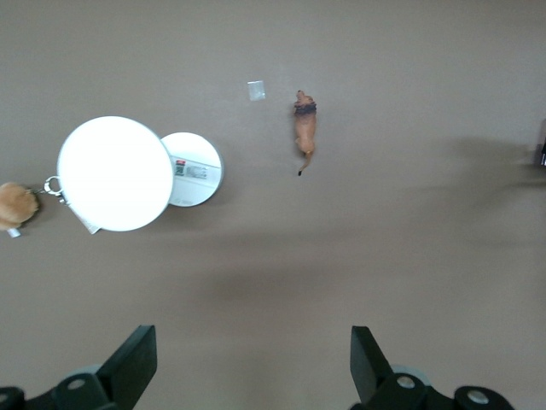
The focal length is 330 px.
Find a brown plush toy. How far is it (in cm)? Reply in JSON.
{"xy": [18, 200], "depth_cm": 52.3}
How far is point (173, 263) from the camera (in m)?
0.58
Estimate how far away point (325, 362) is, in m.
0.62
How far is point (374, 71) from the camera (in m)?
0.55
